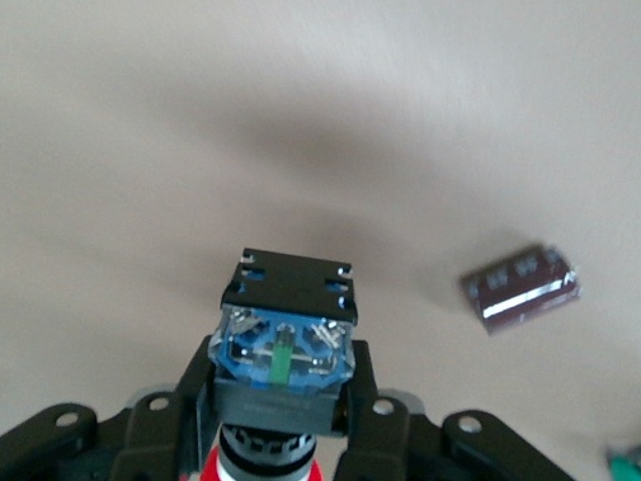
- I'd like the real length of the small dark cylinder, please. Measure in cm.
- 5.3cm.
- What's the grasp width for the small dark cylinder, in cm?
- 3.4cm.
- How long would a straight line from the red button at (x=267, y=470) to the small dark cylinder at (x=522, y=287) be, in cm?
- 16.4cm.
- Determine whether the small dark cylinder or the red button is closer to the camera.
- The red button.
